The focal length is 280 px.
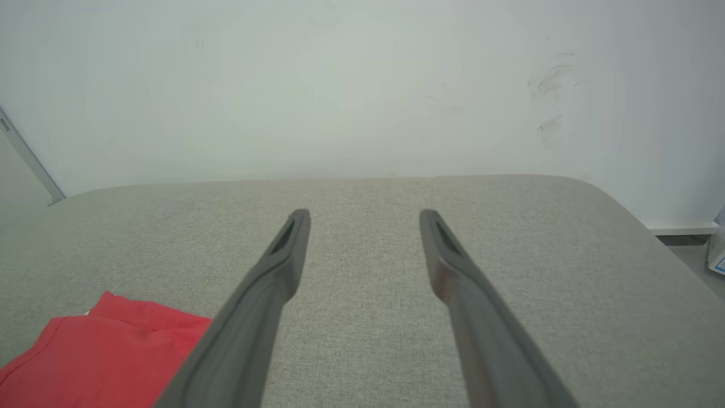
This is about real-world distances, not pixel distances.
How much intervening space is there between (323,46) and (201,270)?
19.22 inches

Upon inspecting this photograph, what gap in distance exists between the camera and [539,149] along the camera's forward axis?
0.635m

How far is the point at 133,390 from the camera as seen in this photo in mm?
214

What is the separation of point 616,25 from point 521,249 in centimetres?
50.6

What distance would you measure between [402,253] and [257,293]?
0.267m

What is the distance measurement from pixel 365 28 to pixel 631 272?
573 millimetres

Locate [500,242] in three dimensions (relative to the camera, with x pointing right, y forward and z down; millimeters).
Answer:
(167, 329, 50)

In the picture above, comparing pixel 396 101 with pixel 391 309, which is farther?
pixel 396 101

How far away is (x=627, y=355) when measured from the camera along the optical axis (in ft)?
0.697

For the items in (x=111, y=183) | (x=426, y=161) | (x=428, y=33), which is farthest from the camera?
(x=111, y=183)

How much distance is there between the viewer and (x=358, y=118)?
2.126 feet

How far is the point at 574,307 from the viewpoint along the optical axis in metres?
0.252

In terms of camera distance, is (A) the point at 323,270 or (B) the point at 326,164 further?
(B) the point at 326,164

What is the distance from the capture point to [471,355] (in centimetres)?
6.3

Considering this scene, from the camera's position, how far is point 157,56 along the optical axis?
0.626 meters

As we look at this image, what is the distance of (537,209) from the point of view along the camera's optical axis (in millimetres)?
382

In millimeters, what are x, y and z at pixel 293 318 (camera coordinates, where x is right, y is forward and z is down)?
(-66, 266, 114)

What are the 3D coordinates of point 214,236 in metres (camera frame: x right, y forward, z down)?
(-0.205, 0.386, 0.050)

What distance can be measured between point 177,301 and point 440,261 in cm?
32.4

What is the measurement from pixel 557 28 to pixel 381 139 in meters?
0.402

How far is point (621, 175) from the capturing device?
640mm

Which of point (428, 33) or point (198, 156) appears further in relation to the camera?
point (198, 156)

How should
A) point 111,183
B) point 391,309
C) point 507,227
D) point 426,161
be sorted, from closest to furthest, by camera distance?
point 391,309
point 507,227
point 426,161
point 111,183
